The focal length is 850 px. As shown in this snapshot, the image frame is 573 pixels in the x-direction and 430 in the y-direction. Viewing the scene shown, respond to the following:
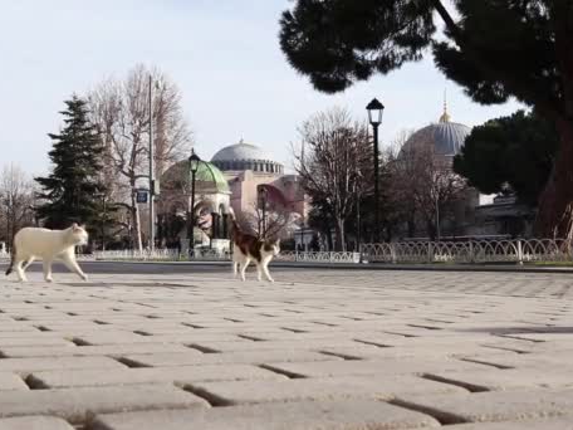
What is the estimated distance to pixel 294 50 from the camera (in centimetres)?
2929

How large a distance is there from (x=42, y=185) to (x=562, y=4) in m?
47.8

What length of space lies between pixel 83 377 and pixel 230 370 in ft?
2.12

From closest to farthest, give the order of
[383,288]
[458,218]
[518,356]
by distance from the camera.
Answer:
[518,356], [383,288], [458,218]

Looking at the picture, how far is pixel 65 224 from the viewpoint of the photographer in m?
60.6

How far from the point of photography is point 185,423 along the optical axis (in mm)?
2521

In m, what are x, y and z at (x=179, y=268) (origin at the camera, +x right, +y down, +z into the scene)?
(-3.55, 1.77, 28.00)

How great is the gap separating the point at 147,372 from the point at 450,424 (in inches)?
60.8

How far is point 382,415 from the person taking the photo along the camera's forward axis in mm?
2636

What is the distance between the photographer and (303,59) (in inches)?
1132

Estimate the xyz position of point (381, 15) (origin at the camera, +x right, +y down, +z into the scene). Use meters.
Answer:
(3.09, -6.48, 27.66)

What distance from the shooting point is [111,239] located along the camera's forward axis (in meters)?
65.7

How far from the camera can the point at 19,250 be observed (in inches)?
562

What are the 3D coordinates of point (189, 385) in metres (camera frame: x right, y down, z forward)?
(-0.38, 0.67, 3.31)

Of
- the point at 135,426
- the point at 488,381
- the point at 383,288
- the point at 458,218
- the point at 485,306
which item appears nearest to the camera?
the point at 135,426

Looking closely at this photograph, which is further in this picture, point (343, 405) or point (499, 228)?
point (499, 228)

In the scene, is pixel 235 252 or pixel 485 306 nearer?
pixel 485 306

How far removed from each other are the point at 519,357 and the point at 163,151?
157 ft

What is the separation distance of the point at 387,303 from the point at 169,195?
53.4m

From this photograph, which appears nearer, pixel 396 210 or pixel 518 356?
pixel 518 356

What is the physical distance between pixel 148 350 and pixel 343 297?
20.0ft

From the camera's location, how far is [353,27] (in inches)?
1076

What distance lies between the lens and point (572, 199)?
80.1 ft
